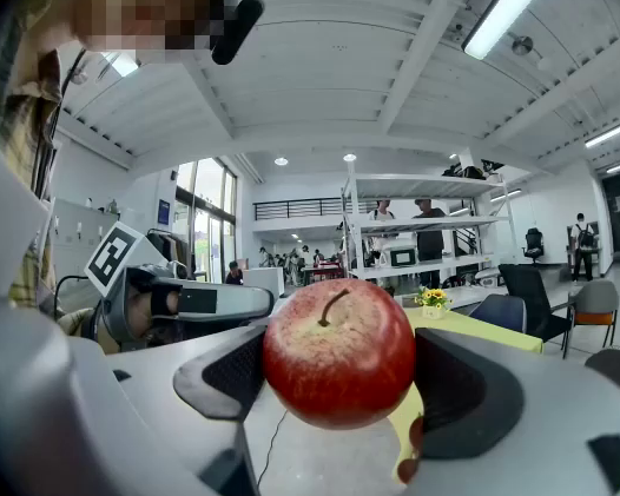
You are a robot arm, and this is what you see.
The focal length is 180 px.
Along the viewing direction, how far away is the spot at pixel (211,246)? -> around 527 centimeters
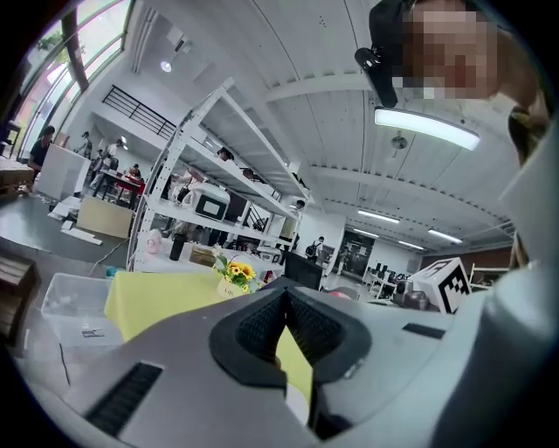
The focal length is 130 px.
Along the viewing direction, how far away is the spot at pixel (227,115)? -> around 85 centimeters
